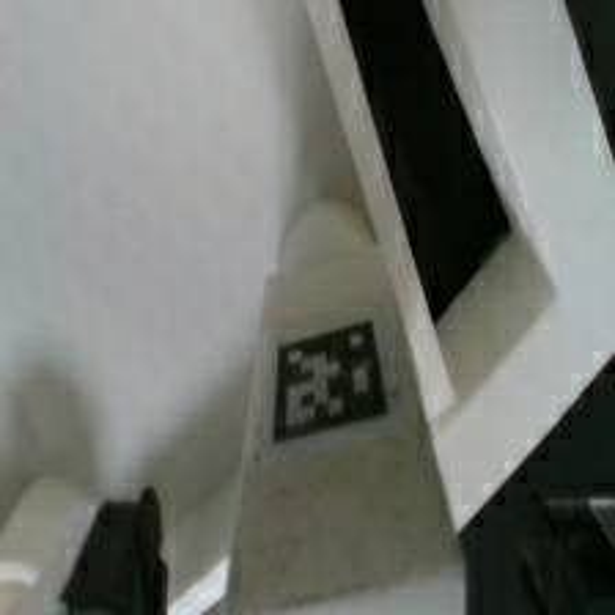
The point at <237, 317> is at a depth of 0.15 m.
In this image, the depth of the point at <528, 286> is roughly 0.12 m.
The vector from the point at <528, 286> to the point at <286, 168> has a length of 0.07 m.
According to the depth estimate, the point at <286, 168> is 0.13 m from the camera.
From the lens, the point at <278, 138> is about 0.13 m away.
